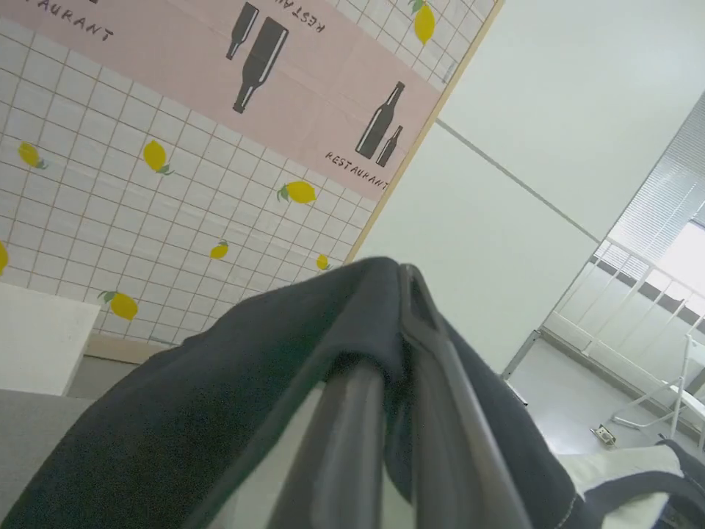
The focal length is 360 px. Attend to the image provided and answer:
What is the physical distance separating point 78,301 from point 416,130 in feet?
2.834

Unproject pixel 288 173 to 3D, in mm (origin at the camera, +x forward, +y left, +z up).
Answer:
(837, 145, 210)

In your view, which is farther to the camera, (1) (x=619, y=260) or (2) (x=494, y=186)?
(1) (x=619, y=260)

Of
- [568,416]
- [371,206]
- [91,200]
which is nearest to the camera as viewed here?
[91,200]

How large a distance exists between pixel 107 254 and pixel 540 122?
4.195ft

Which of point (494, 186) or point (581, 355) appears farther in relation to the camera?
point (581, 355)

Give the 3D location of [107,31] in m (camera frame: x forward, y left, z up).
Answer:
(0.626, 0.425, 0.405)

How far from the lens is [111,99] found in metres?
0.676

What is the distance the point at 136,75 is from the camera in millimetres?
670

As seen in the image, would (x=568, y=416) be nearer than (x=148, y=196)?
No

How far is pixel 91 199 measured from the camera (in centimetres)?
74.5

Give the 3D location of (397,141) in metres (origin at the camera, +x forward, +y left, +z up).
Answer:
(0.877, -0.112, 0.306)

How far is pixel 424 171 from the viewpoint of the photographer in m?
1.148

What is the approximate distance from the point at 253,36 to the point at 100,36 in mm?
259

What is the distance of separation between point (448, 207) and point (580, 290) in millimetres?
2698

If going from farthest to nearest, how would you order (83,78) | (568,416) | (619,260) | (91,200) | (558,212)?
(619,260) → (568,416) → (558,212) → (91,200) → (83,78)

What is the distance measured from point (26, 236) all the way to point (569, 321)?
3772mm

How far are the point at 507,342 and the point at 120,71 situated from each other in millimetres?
1737

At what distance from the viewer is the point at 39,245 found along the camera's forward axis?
75.7 centimetres

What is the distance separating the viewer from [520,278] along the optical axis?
1531 mm

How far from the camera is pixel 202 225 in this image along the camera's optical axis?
83.5 cm

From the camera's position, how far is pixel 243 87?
73.0 cm

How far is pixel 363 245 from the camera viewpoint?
120.0 cm
